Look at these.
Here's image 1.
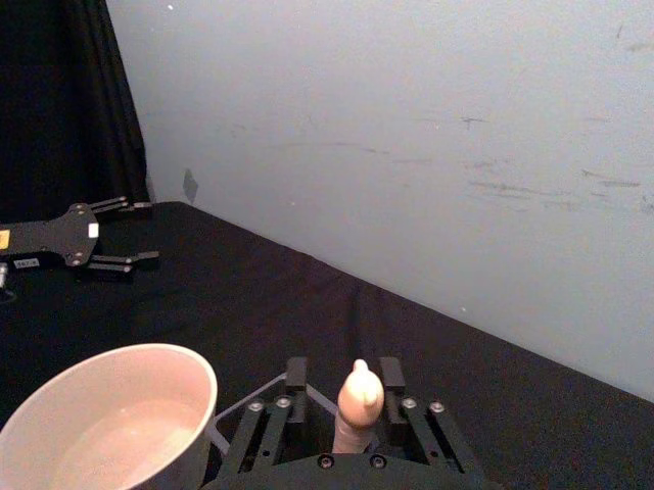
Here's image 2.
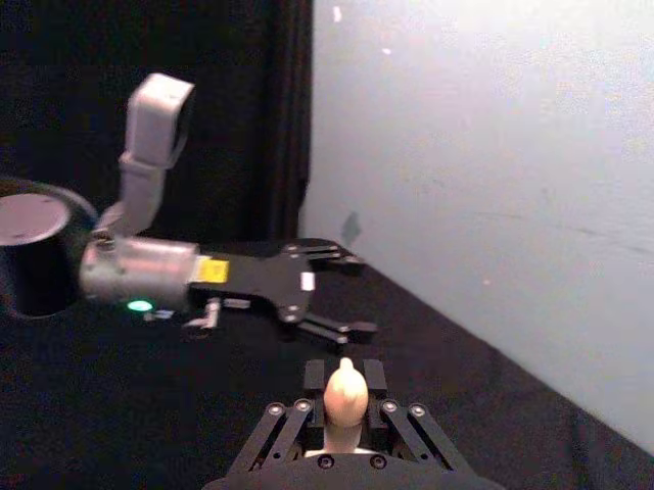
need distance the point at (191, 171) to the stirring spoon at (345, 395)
Approx. 0.842 meters.

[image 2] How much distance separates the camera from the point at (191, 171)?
Approx. 0.893 meters.

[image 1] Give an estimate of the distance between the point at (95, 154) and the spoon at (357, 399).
Approx. 0.988 meters.

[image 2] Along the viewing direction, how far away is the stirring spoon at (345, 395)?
Approx. 0.138 meters.

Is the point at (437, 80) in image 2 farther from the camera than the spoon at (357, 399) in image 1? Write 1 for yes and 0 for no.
1

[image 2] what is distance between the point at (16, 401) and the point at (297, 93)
Approx. 0.752 meters.

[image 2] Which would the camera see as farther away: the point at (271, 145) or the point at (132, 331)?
The point at (271, 145).

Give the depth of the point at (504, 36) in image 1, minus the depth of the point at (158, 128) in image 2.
0.116 meters.

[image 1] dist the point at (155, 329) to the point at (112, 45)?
Approx. 0.725 meters.

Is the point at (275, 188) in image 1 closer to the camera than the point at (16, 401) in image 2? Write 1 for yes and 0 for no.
0

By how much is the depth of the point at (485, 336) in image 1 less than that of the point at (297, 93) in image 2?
0.472 meters.

